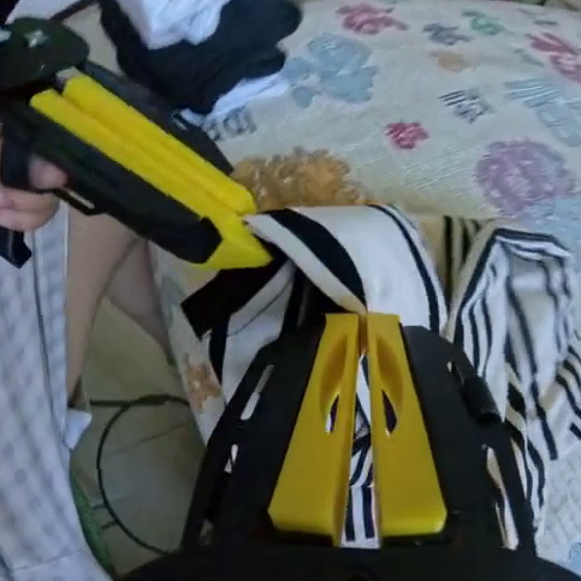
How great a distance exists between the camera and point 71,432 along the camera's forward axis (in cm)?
28.2

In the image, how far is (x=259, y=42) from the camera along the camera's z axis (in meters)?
0.357

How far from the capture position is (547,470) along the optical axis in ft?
0.753

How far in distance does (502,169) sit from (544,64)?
367mm

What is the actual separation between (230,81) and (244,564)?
45.7 cm

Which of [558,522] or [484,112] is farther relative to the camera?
[484,112]

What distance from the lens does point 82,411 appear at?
0.993ft

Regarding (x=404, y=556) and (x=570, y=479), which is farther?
(x=570, y=479)

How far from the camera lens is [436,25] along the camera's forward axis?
0.478 m

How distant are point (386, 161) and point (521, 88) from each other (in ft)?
1.020

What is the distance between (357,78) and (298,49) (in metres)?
0.114

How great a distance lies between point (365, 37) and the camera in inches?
18.10

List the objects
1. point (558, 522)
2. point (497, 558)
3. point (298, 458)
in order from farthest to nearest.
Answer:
point (558, 522)
point (298, 458)
point (497, 558)

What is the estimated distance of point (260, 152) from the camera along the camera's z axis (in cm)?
38.4

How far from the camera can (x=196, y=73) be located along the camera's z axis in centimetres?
35.0

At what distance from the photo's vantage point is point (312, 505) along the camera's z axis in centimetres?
5.8

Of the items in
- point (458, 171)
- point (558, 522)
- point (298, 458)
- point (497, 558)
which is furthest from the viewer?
point (458, 171)

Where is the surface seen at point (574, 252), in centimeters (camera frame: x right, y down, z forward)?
(32.7, -5.4, 30.4)

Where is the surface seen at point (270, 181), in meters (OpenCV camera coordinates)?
(-0.025, -0.120, 0.368)

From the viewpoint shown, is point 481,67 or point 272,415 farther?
point 481,67

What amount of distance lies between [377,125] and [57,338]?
1.372 ft

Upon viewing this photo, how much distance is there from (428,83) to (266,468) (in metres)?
0.519

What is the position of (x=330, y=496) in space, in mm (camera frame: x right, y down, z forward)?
(7, 41, 60)
